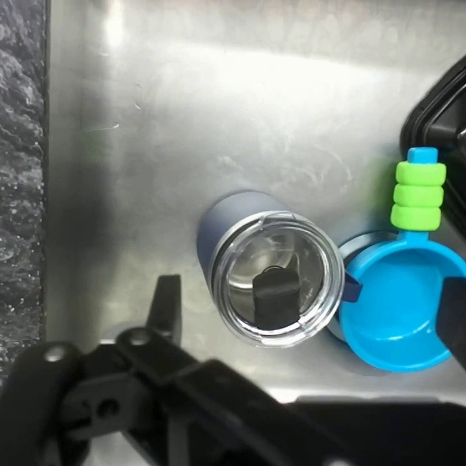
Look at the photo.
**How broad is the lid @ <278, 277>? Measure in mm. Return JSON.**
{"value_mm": 88}

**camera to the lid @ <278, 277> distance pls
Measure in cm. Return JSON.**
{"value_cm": 31.9}

